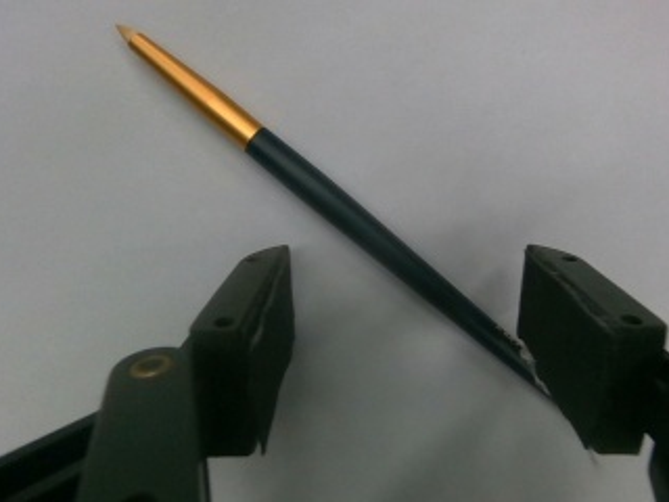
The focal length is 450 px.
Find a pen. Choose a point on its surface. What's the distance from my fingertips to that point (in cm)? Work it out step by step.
Where the fingertips would meet: at (405, 277), depth ≈ 11.2 cm
Pen: at (293, 172), depth ≈ 10.2 cm
Forward = object depth - fingertip depth = 10.2 - 11.2 = -1.0 cm
Right of the fingertips ≈ -2.6 cm
Down from the fingertips ≈ -2.4 cm
Straight-line distance = √(forward² + right² + down²) = √((-1.0)² + (-2.6)² + (-2.4)²) = 3.7 cm
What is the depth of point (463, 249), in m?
0.112
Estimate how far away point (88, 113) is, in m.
0.102
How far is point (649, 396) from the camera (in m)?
0.067
